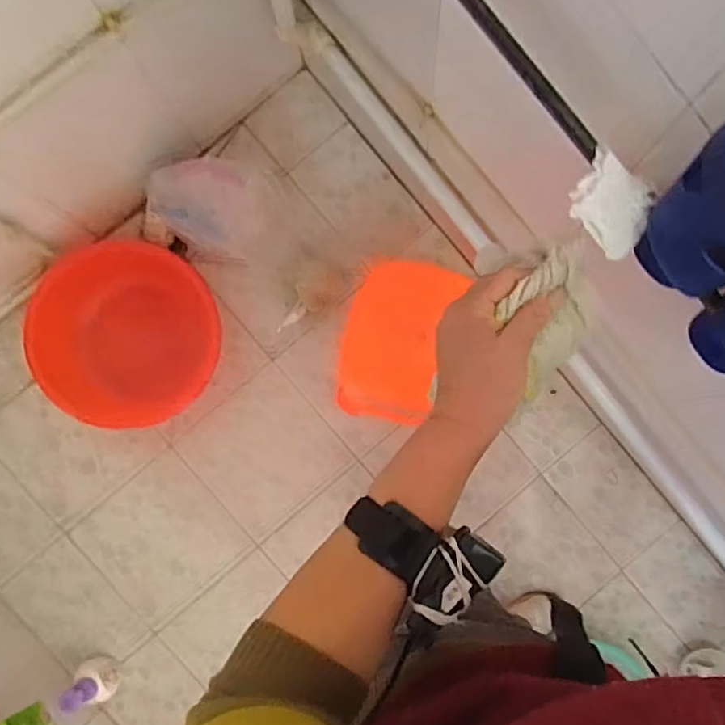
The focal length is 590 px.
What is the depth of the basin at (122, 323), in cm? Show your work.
Edge pixels: (21, 334), (223, 334)
True size ~ 41.7 cm
Size in the image = 223 - 21 = 202 px
Depth = focal length * true size / size in the image = 590 * 41.7 / 202 = 121.8 cm
